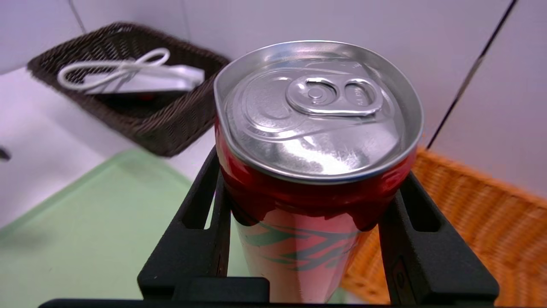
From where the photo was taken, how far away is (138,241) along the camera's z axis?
0.341 metres

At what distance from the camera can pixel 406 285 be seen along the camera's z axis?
78mm

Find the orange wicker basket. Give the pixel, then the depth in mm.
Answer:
[491, 222], 314 mm

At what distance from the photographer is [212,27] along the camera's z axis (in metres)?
0.430

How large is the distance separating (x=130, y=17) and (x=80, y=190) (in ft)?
1.160

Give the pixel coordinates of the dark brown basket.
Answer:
(171, 124)

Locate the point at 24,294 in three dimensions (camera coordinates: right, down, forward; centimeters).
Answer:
(-27.0, 14.9, 29.6)

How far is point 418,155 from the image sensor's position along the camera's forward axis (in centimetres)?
33.1

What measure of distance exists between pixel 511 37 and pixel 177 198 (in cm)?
40.1

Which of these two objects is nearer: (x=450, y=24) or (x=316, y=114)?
(x=316, y=114)

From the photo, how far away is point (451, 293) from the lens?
0.064 meters

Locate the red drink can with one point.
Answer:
(318, 128)

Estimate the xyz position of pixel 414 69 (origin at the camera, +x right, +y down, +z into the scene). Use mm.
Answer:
(146, -91, 290)

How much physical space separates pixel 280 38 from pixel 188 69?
5.25 inches

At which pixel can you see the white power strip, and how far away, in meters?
(141, 81), 0.404 meters

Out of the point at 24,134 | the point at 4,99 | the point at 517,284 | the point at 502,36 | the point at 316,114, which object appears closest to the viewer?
the point at 316,114

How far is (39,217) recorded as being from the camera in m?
0.361

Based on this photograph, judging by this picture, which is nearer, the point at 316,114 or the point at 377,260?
the point at 316,114

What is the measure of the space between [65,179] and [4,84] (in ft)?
1.183

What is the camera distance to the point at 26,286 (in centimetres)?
30.1

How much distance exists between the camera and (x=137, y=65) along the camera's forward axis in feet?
1.277
